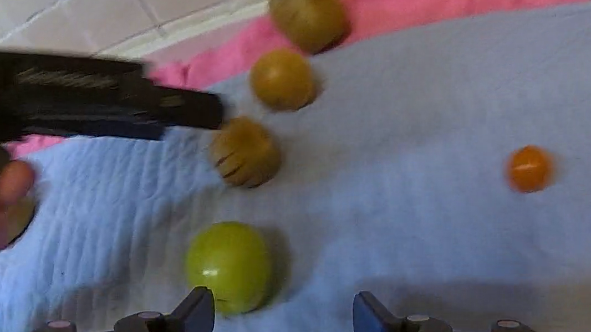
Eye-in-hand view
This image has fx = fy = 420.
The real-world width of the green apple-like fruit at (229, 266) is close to 0.048 meters.
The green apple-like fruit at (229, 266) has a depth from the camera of 0.202 meters.
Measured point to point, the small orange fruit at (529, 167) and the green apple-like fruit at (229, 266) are 0.167 meters apart.
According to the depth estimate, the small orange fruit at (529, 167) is 0.194 meters from the camera.
